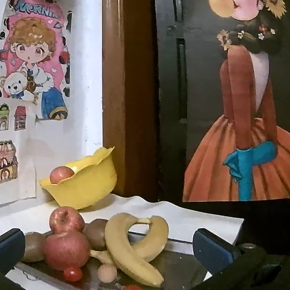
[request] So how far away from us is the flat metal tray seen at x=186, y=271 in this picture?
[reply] 347 millimetres
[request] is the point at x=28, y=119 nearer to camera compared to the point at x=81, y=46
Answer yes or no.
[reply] yes
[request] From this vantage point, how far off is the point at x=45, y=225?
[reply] 516 millimetres
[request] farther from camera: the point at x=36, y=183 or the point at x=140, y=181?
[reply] the point at x=140, y=181
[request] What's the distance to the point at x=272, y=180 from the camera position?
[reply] 1019 millimetres
